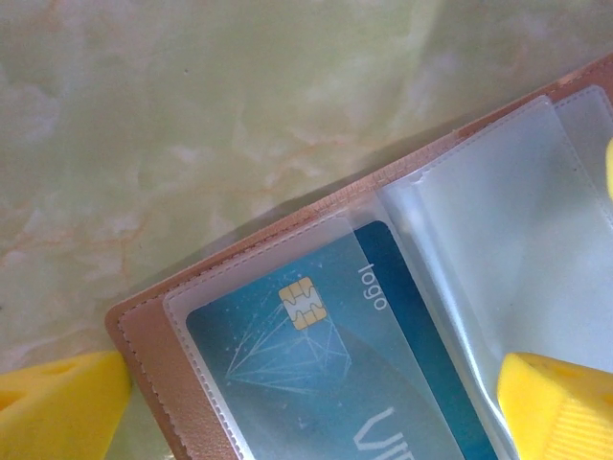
(1) For this image, determine the depth of the spot at column 147, row 142. Give it in millimetres.
Solution: ~96mm.
(2) Looking at this photo, what's the depth of the card holder located at column 169, row 382 in millimetres?
Solution: ~93mm.
(3) Is the blue card located at column 326, row 374 out past 200mm from the camera?
Solution: No.
(4) Looking at this photo, what's the depth of the spot at column 589, row 328 in millimetres?
Solution: ~103mm.
(5) How far off is the spot at column 64, row 171 from whoever took this picture in millimetres?
Solution: ~93mm.
